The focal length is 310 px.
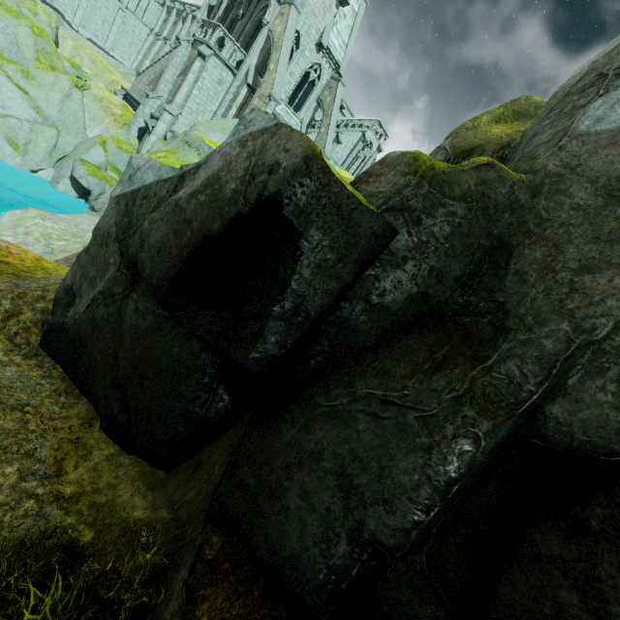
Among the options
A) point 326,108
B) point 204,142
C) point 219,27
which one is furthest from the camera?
point 326,108

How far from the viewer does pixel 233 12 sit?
26266 millimetres

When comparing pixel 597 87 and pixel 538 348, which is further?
pixel 597 87

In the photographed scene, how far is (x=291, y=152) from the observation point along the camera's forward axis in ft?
8.86

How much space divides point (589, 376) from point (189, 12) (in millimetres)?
57186

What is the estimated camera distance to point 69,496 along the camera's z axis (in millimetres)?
3865

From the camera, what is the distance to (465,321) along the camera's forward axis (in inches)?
122

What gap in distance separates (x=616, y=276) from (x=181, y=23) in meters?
57.3

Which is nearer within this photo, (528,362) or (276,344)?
(528,362)

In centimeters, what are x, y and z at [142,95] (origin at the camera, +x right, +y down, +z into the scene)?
(-1475, -1894, 2736)

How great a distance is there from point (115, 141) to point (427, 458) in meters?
27.3

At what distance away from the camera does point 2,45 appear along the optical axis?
61.9 ft

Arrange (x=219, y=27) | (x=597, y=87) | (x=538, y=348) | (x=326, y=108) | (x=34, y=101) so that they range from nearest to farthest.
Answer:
(x=538, y=348) < (x=597, y=87) < (x=34, y=101) < (x=219, y=27) < (x=326, y=108)

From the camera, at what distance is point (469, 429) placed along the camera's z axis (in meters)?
2.56

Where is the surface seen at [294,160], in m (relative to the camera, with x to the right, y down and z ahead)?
(-0.13, -1.28, 2.64)

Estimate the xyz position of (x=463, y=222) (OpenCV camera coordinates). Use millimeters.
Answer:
(1476, -843, 2980)

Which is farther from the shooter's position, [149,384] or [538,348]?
[149,384]

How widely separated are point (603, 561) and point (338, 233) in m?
3.18

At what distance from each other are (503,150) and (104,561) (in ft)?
21.9

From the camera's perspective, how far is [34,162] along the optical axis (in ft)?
65.0

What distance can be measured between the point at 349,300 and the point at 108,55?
6017cm

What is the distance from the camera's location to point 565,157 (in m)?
2.81

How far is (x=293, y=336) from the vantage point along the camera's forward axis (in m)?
3.22
